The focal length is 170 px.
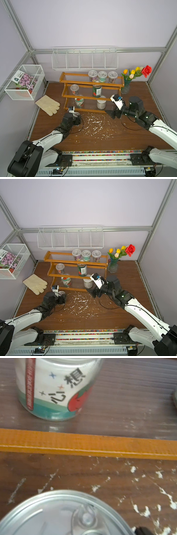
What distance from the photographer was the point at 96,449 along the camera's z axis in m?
0.176

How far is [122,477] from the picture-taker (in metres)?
0.199

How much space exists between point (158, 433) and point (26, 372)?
175 millimetres

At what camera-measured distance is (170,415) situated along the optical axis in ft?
0.841

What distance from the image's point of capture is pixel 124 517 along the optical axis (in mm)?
180

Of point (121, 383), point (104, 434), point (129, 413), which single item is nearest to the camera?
point (104, 434)

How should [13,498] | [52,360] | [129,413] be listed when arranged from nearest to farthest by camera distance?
[52,360] < [13,498] < [129,413]

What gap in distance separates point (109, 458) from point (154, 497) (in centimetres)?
5.8

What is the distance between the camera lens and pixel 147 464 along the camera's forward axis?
0.216 m

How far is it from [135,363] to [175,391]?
78mm

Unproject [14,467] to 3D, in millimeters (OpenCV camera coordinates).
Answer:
(-74, 19, 166)

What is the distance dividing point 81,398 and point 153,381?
0.159 m

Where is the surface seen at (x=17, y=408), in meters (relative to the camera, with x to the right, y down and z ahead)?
(-0.083, -0.042, 0.191)

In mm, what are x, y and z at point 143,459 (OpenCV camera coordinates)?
(61, 13, 217)

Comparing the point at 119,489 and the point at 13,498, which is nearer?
the point at 13,498

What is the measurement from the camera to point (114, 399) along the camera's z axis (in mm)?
242

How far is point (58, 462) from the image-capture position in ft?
0.600

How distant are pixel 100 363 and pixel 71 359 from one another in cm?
3.3

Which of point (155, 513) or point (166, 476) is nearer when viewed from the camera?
point (155, 513)

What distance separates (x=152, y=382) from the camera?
28.1 cm

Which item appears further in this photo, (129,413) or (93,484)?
(129,413)

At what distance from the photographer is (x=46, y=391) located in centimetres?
14.8

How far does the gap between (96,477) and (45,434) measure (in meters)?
0.068
